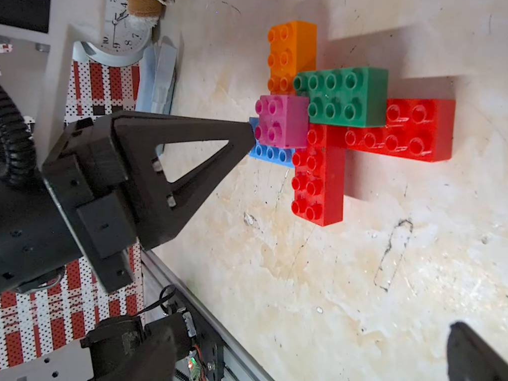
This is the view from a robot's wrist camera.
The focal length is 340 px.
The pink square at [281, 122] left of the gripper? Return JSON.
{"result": true}
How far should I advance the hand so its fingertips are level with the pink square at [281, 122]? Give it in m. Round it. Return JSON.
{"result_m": 0.14}
